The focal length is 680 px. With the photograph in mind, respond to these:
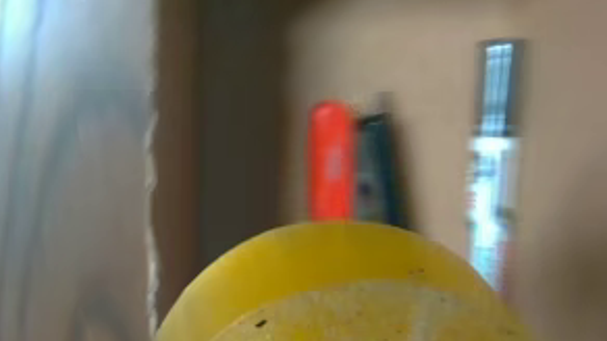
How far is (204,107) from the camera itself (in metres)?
0.283

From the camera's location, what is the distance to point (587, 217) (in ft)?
0.792

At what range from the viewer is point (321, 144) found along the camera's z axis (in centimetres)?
27.7

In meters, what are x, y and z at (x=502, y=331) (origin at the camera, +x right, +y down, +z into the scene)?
(0.026, 0.021, 0.092)

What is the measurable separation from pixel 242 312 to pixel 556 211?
0.668 ft

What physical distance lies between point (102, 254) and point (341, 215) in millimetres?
105

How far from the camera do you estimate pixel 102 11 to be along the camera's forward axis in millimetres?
277

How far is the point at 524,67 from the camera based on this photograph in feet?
0.943

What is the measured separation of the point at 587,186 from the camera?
0.241 m

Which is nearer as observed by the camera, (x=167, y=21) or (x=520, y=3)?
(x=167, y=21)

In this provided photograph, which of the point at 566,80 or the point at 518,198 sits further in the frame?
the point at 518,198

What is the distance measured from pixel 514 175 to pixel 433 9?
0.076 m

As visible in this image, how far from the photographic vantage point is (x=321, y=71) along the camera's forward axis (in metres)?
0.285

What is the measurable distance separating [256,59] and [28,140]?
0.105 metres

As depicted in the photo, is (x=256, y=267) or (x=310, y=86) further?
(x=310, y=86)

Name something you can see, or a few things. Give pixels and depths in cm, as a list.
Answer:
- yellow tape roll [375,283]: 8.6 cm
- white marker [495,138]: 29.1 cm

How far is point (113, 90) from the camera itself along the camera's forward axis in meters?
0.281

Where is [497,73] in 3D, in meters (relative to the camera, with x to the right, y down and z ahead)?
(0.077, -0.039, 0.288)
